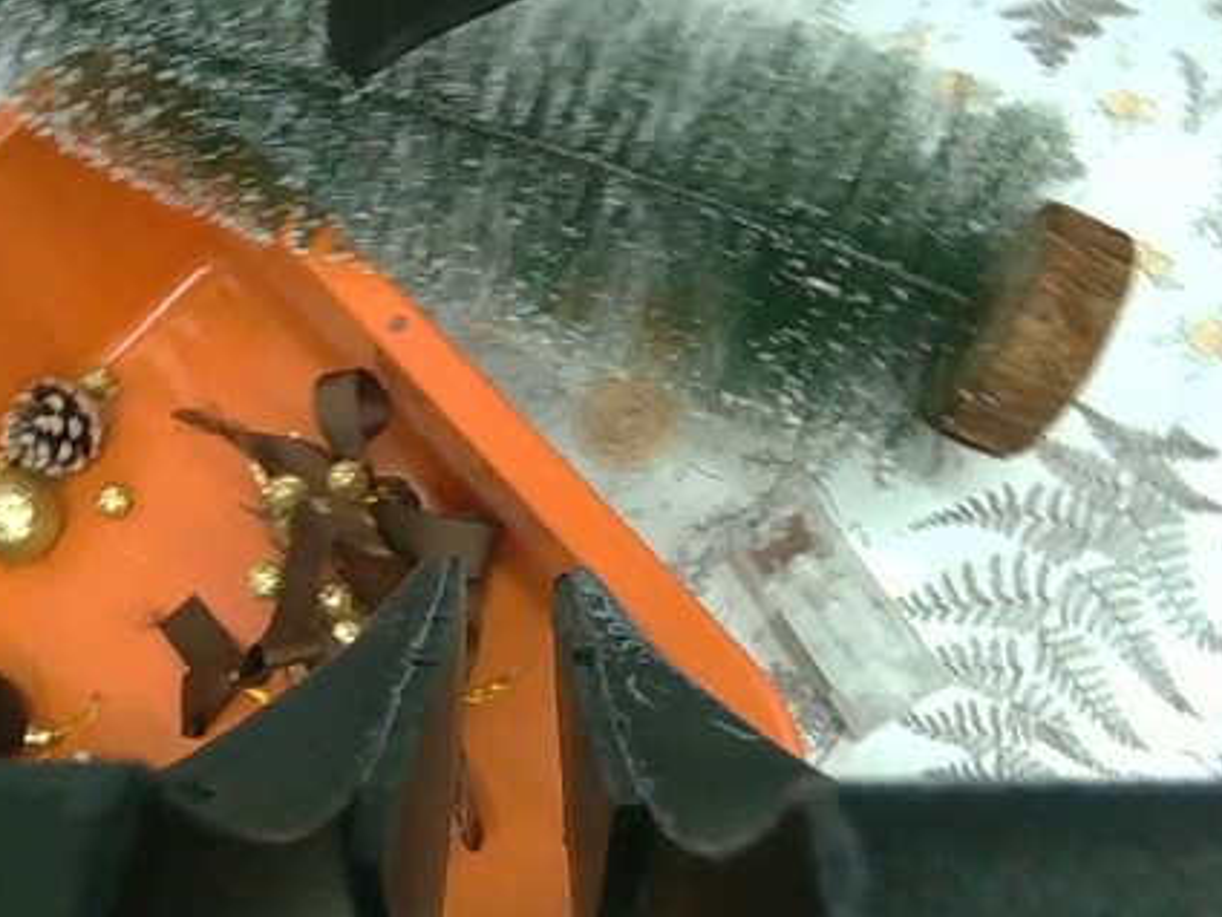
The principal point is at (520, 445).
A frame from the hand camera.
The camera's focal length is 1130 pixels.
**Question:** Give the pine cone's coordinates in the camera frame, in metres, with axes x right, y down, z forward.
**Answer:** (-0.187, -0.005, 0.447)

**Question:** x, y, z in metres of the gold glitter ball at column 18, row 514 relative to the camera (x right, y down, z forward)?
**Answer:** (-0.200, 0.027, 0.447)

